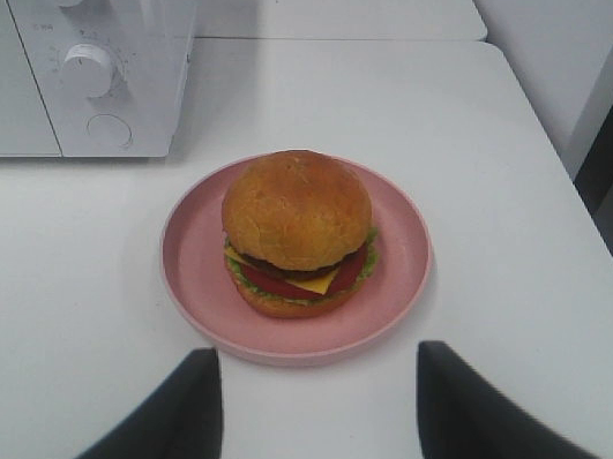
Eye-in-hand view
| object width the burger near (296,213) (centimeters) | 10.1 |
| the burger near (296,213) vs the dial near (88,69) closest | burger |
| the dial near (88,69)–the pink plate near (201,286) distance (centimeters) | 18.2 |
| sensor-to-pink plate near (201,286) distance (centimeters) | 42.9 |
